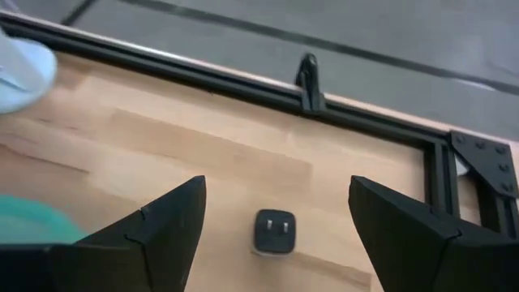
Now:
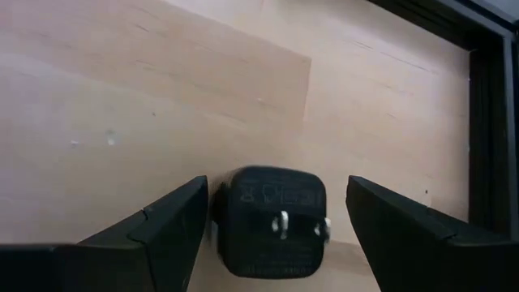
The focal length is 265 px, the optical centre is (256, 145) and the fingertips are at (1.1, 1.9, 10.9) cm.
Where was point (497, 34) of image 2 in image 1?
[429, 142]
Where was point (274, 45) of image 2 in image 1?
[291, 157]
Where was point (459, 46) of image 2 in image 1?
[413, 149]
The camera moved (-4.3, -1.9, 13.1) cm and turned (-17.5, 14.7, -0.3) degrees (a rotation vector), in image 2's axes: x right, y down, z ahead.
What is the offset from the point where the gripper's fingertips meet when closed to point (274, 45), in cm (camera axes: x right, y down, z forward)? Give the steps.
Same point in image 1: (291, 157)
Lens distortion: small
Corrected for the turn = (291, 157) rotated by (17.5, -14.7, 0.3) degrees = (222, 74)
Shift in x = 222 − 274 = -52 px
Pixels from centre = 222 − 256 = -34 px
Depth = (focal length × move right − pixels from centre × move ahead) / shift = (265 × (-4.3) − (-34) × 13.1) / (-52) = (-1139.5 − (-445.4)) / (-52) = -694.1 / (-52) = 13.3 cm
Right of the camera = (x − centre x) × depth / focal length = (274 − 256) × 13.3 / 265 = 0.9 cm
Down from the camera = (y − centre y) × depth / focal length = (45 − 145) × 13.3 / 265 = -5.0 cm
Offset = (right, down, depth) − fingertips = (0.9, -5.0, 13.3) − (1.1, 1.9, 10.9) = (-0.2, -6.9, 2.4) cm
Would closing now pinch that exact spot? no
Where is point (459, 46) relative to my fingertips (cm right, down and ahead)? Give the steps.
Same point in image 1: (413, 149)
Lens distortion: small
Corrected for the turn = (413, 149) rotated by (17.5, -14.7, 0.3) degrees = (336, 70)
Shift in x = 336 − 459 = -123 px
Pixels from centre = 336 − 256 = 80 px
Depth = (focal length × move right − pixels from centre × move ahead) / shift = (265 × (-4.3) − 80 × 13.1) / (-123) = (-1139.5 − 1048) / (-123) = -2187.5 / (-123) = 17.8 cm
Right of the camera ≈ 13.9 cm
Down from the camera ≈ -6.7 cm
Offset = (right, down, depth) − fingertips = (13.9, -6.7, 17.8) − (1.1, 1.9, 10.9) = (12.8, -8.6, 6.9) cm
Would closing now pinch that exact spot? no
